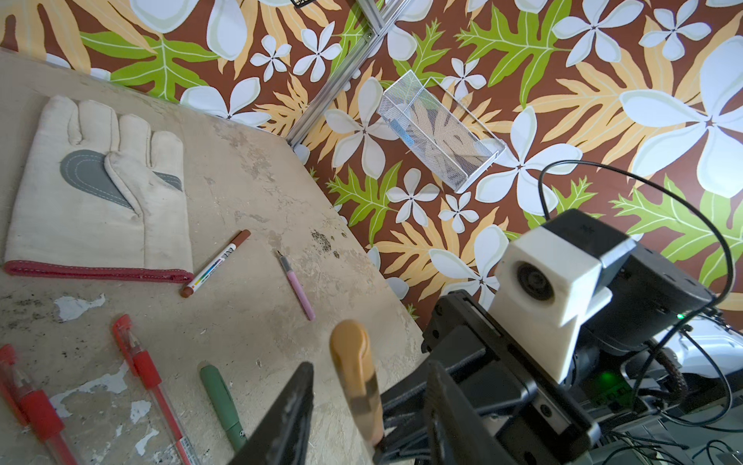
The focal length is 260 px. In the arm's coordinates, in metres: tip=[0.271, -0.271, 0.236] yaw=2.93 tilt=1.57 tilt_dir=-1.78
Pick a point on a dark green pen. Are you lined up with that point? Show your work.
Dark green pen: at (223, 402)
Where the gripper would land if lowered straight down: (367, 380)
Offset right in the image ~ 0.012 m, after correcting for the viewing angle (in raw pixels, the point is left of the landing spot)
Offset up in the image ~ 0.091 m, after correcting for the viewing angle (in raw pixels, the point is below the landing spot)
Image right, in the arm's axes = (cos(yaw), sin(yaw)) = (cos(2.93), sin(2.93)) = (-0.978, 0.210)
Image up, in the arm's axes = (-sin(yaw), cos(yaw)) = (-0.210, -0.978)
Move = offset right * image right + offset up * image up = 0.012 * (-0.978, 0.210) + 0.091 * (-0.210, -0.978) = (-0.031, -0.086) m
Target = tip + move = (0.271, -0.271) + (-0.031, -0.086) = (0.240, -0.357) m
Distance to move = sqrt((-0.031)**2 + (-0.086)**2) = 0.091 m
Lined up (within 0.02 m)? 0.091 >= 0.02, so no
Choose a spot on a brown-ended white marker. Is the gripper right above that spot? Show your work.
Brown-ended white marker: at (217, 262)
Where the gripper would land if lowered straight down: (367, 380)
Offset right in the image ~ -0.071 m
Offset up in the image ~ 0.219 m
Image right, in the arm's axes = (cos(yaw), sin(yaw)) = (cos(2.93), sin(2.93)) = (-0.978, 0.210)
Image up, in the arm's axes = (-sin(yaw), cos(yaw)) = (-0.210, -0.978)
Move = offset right * image right + offset up * image up = -0.071 * (-0.978, 0.210) + 0.219 * (-0.210, -0.978) = (0.023, -0.229) m
Target = tip + move = (0.271, -0.271) + (0.023, -0.229) = (0.294, -0.500) m
Distance to move = sqrt(0.023**2 + (-0.229)**2) = 0.230 m
Lined up (within 0.02 m)? 0.230 >= 0.02, so no
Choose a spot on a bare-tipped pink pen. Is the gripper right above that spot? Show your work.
Bare-tipped pink pen: at (297, 288)
Where the gripper would land if lowered straight down: (367, 380)
Offset right in the image ~ 0.041 m, after correcting for the viewing angle (in raw pixels, the point is left of the landing spot)
Offset up in the image ~ 0.269 m
Image right, in the arm's axes = (cos(yaw), sin(yaw)) = (cos(2.93), sin(2.93)) = (-0.978, 0.210)
Image up, in the arm's axes = (-sin(yaw), cos(yaw)) = (-0.210, -0.978)
Move = offset right * image right + offset up * image up = 0.041 * (-0.978, 0.210) + 0.269 * (-0.210, -0.978) = (-0.097, -0.254) m
Target = tip + move = (0.271, -0.271) + (-0.097, -0.254) = (0.174, -0.525) m
Distance to move = sqrt((-0.097)**2 + (-0.254)**2) = 0.272 m
Lined up (within 0.02 m)? 0.272 >= 0.02, so no
